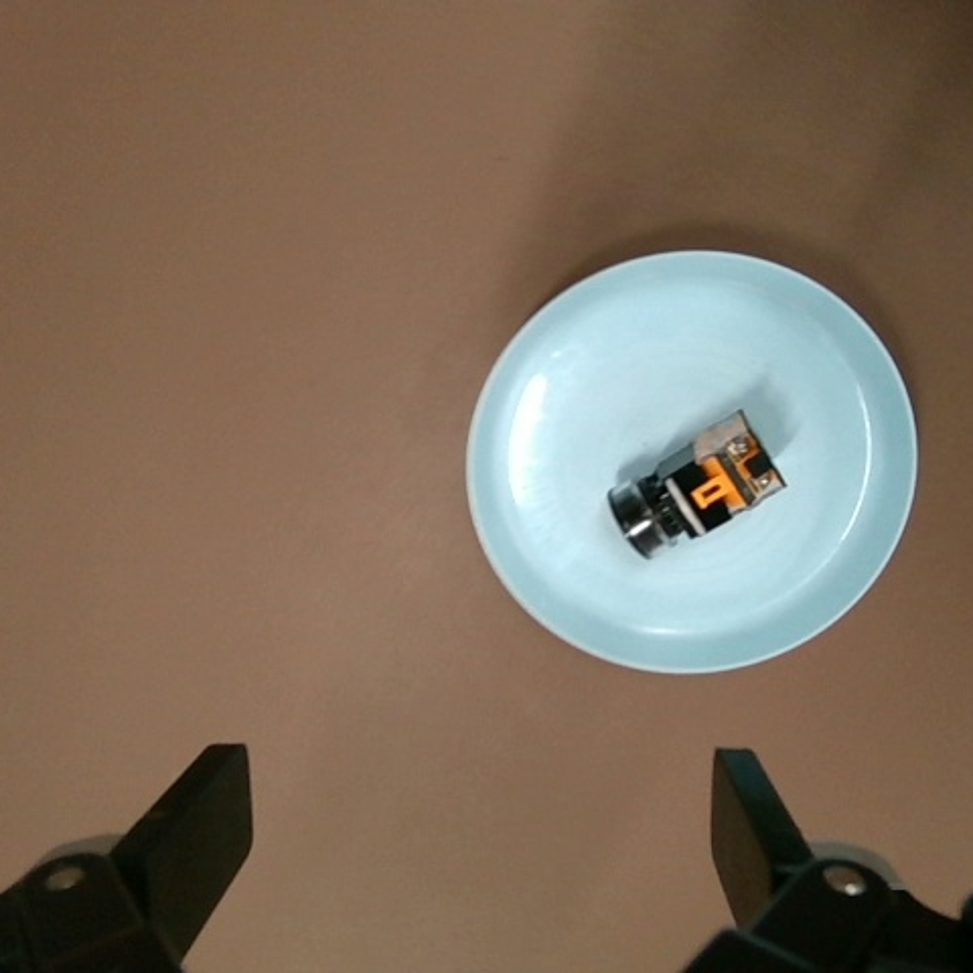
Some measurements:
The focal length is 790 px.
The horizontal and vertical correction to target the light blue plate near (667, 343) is 0.067 m right and 0.110 m up.
